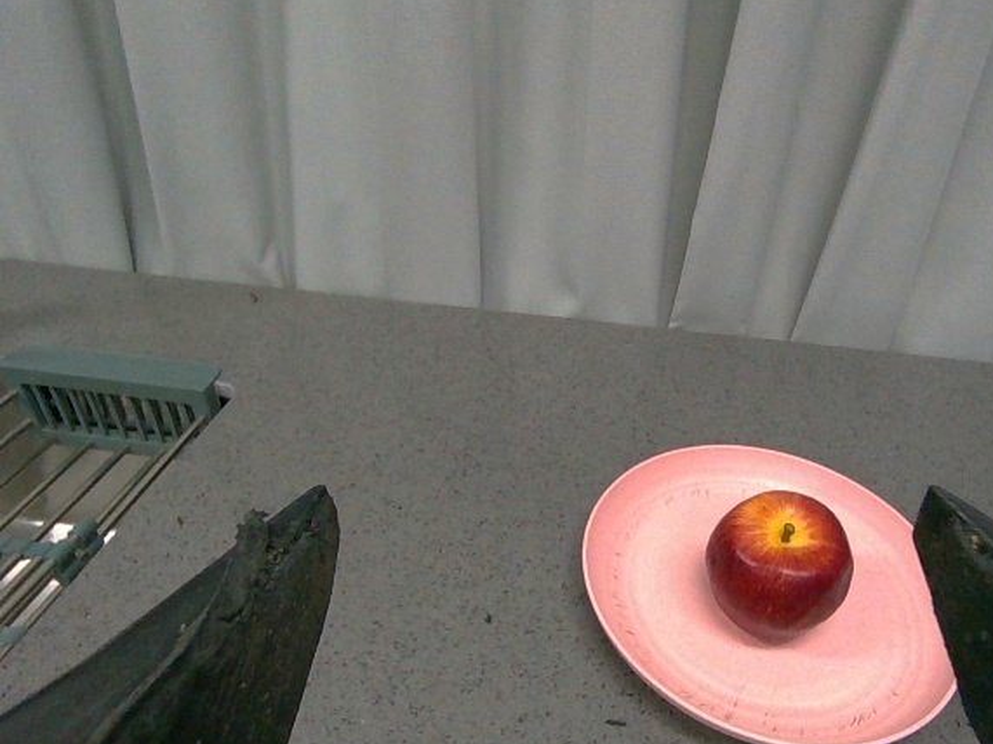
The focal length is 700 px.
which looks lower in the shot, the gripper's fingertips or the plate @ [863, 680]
the plate @ [863, 680]
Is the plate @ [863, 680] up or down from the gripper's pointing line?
down
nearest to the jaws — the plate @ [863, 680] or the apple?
the apple
